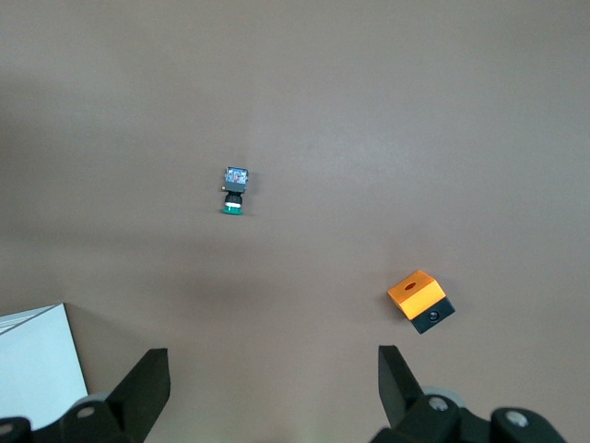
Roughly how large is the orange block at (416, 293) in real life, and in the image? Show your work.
Real span ≈ 7.3 cm
Opposite edges: (398, 306), (436, 280)
Span in pixels = √((436 - 398)² + (306 - 280)²) = 46 px
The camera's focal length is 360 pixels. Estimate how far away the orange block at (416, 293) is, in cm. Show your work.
Depth = focal length × real span / span in pixels = 360 × 7.3 / 46 = 57.1 cm
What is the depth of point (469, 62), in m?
0.614
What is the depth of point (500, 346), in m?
0.671
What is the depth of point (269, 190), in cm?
63.0
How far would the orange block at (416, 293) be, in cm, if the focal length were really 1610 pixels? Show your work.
Depth = focal length × real span / span in pixels = 1610 × 7.3 / 46 = 255.5 cm
